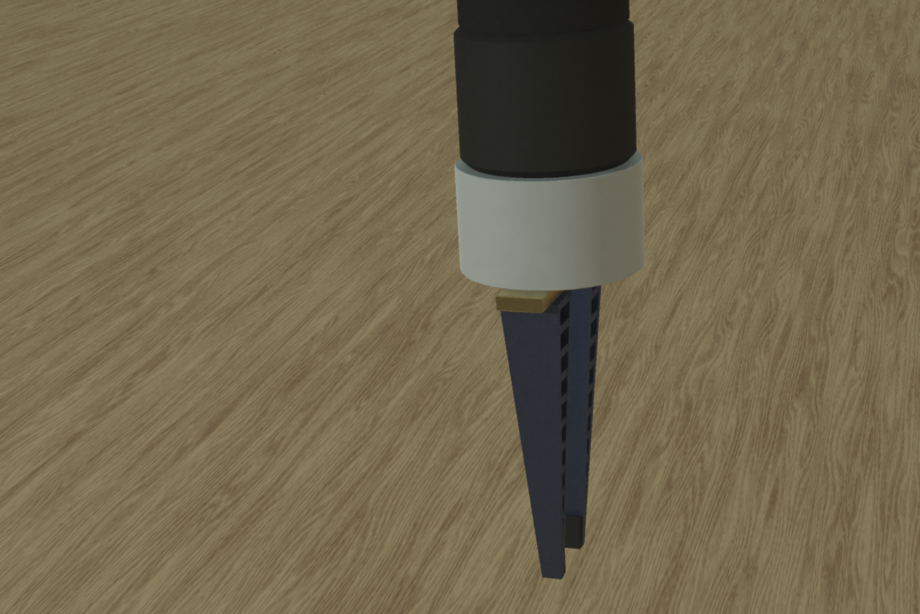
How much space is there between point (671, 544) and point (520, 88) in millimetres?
740

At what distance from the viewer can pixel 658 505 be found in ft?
4.426

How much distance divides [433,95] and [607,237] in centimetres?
217.8

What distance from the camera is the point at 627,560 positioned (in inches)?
49.63

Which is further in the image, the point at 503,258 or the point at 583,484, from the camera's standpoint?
the point at 583,484

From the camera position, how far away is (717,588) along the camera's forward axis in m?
1.221

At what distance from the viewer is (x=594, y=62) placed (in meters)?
0.606

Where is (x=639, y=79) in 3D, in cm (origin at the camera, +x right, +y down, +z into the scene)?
(30.7, -38.9, 291.2)

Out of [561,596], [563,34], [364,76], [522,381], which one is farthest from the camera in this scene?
[364,76]

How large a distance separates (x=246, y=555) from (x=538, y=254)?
70.1cm

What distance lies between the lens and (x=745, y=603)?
1.201m

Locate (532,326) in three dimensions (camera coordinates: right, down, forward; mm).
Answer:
(27, 7, 634)

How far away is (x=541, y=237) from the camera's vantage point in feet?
2.029

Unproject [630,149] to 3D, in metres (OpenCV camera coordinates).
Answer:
(0.063, -0.058, 0.630)

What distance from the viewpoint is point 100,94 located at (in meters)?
2.771

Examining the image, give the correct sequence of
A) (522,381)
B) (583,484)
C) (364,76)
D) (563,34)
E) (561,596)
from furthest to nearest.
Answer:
(364,76) > (561,596) > (583,484) > (522,381) > (563,34)

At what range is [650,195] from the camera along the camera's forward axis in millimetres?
2211

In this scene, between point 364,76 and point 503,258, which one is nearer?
point 503,258

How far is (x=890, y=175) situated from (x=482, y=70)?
71.06 inches

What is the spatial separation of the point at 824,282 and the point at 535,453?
1.281 metres

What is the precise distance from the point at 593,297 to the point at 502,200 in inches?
3.05

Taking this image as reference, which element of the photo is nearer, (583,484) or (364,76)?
(583,484)

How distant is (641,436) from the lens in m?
1.476
